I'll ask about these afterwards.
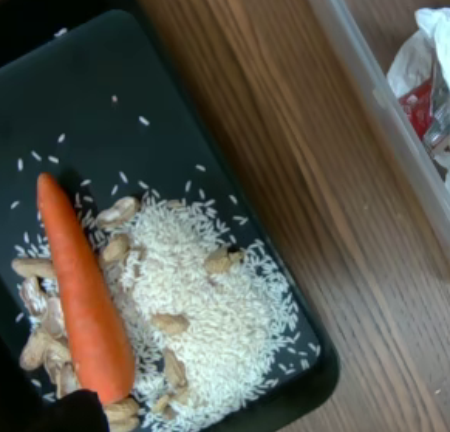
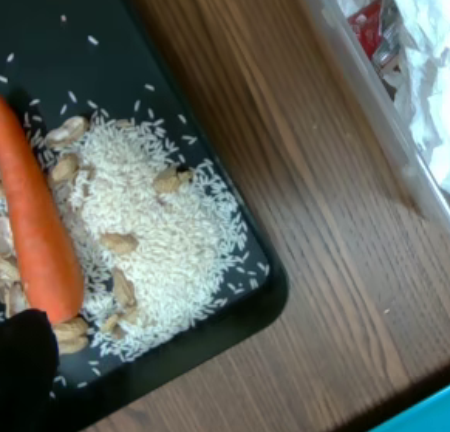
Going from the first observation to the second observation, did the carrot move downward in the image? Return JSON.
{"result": "no"}
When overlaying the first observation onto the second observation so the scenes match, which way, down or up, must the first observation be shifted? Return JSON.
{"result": "up"}
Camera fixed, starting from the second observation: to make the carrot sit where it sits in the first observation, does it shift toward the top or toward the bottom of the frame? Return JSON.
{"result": "toward the bottom"}
